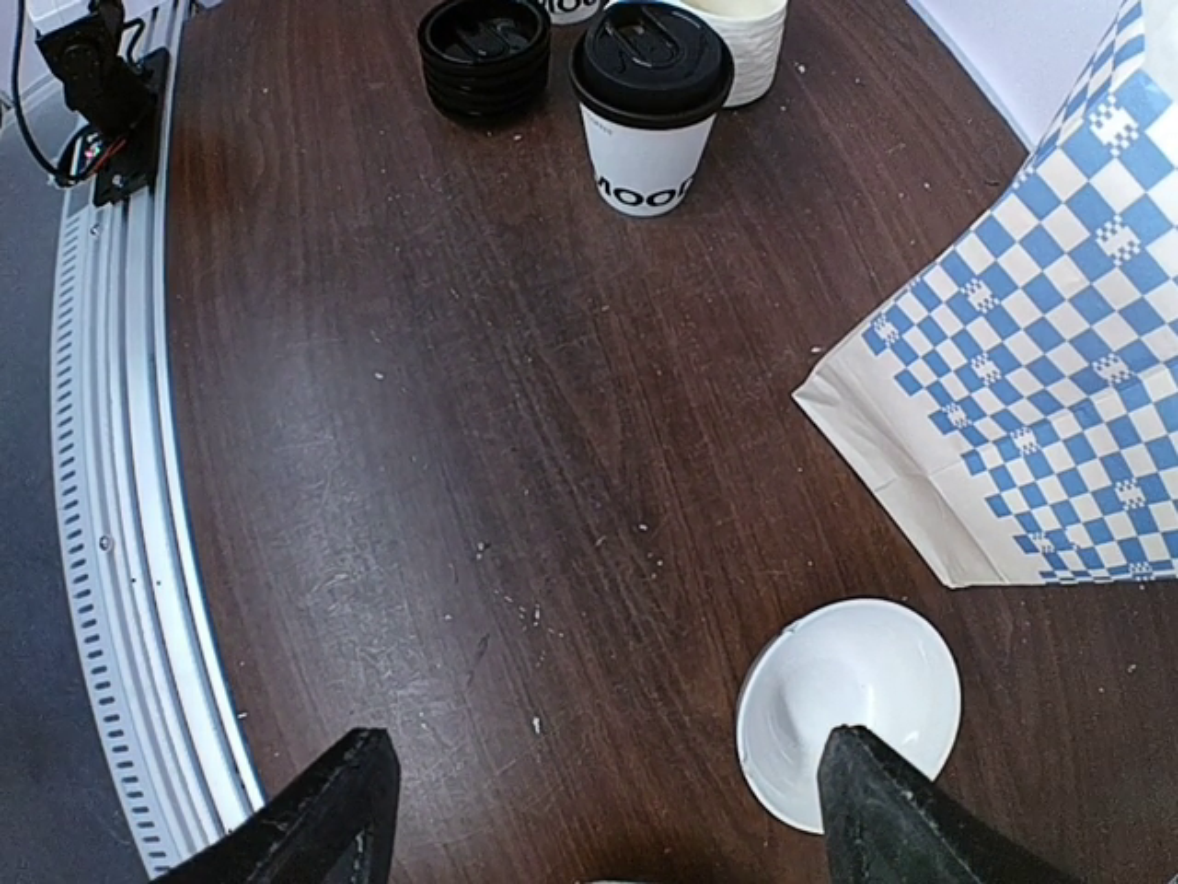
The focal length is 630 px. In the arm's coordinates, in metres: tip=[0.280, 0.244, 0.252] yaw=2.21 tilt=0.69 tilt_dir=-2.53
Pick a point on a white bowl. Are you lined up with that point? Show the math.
White bowl: at (860, 662)
Going straight down, the gripper lands at: (601, 659)
Error right in the picture ≈ 0.139 m
Error up in the picture ≈ -0.010 m
Picture right, in the arm's axes = (cos(yaw), sin(yaw)) = (cos(2.21), sin(2.21)) = (-0.597, 0.803)
Picture up, in the arm's axes = (-sin(yaw), cos(yaw)) = (-0.803, -0.597)
Move = error right × picture right + error up × picture up = 0.139 × (-0.597, 0.803) + (-0.010) × (-0.803, -0.597) = (-0.075, 0.118) m
New position = tip + move = (0.280, 0.244) + (-0.075, 0.118) = (0.205, 0.362) m
Length of the move = √((-0.075)² + 0.118²) = 0.140 m
Lined up (within 0.02 m)? 0.140 ≥ 0.02, so no
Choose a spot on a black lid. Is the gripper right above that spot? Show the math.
Black lid: at (652, 59)
Going straight down, the gripper lands at: (601, 659)
Error right in the picture ≈ 0.031 m
Error up in the picture ≈ 0.286 m
Picture right, in the arm's axes = (cos(yaw), sin(yaw)) = (cos(2.21), sin(2.21)) = (-0.597, 0.803)
Picture up, in the arm's axes = (-sin(yaw), cos(yaw)) = (-0.803, -0.597)
Move = error right × picture right + error up × picture up = 0.031 × (-0.597, 0.803) + 0.286 × (-0.803, -0.597) = (-0.248, -0.146) m
New position = tip + move = (0.280, 0.244) + (-0.248, -0.146) = (0.032, 0.098) m
Length of the move = √((-0.248)² + (-0.146)²) = 0.288 m
Lined up (within 0.02 m)? 0.288 ≥ 0.02, so no
